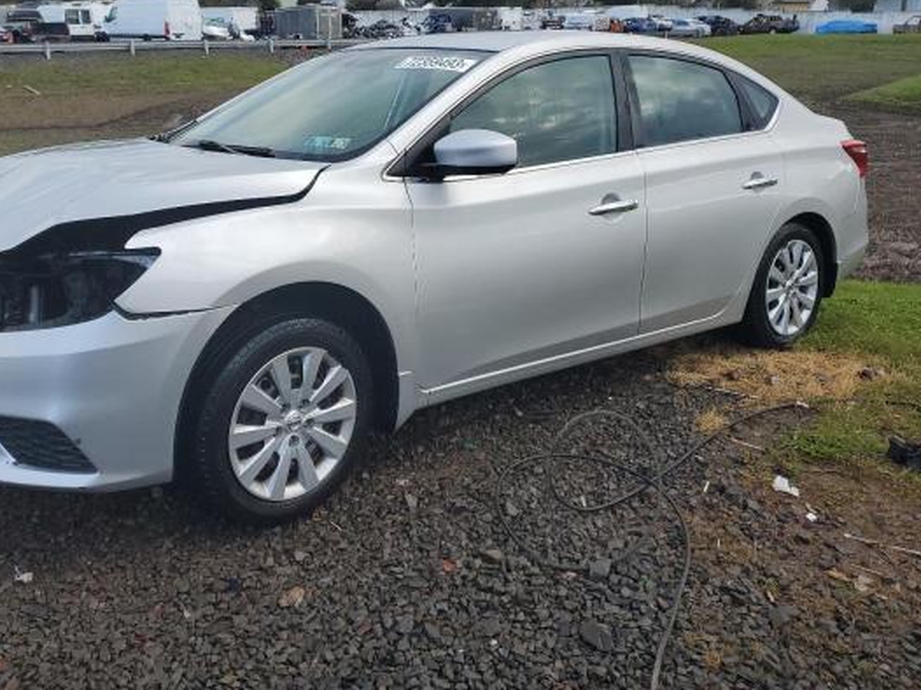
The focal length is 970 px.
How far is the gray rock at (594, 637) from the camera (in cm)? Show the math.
Endpoints: (579, 635), (612, 635)
Physical size ≈ 9.8 cm
Apparent size = 612 - 579 = 33 px
Depth = focal length × physical size / apparent size = 970 × 9.8 / 33 = 288.1 cm
